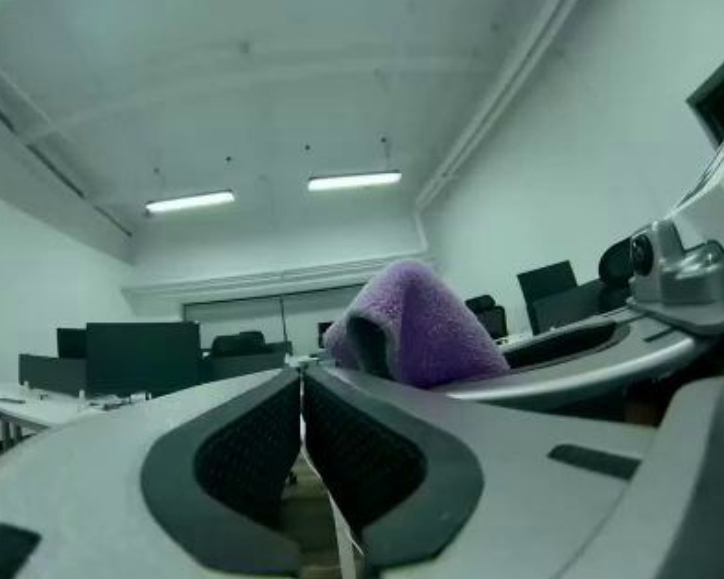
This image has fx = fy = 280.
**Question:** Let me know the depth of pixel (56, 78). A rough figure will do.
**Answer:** 113 centimeters

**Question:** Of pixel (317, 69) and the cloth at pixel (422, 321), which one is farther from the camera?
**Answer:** pixel (317, 69)

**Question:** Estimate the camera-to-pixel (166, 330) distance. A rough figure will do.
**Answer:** 123 centimeters

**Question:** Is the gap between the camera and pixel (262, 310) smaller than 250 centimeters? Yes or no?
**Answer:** no

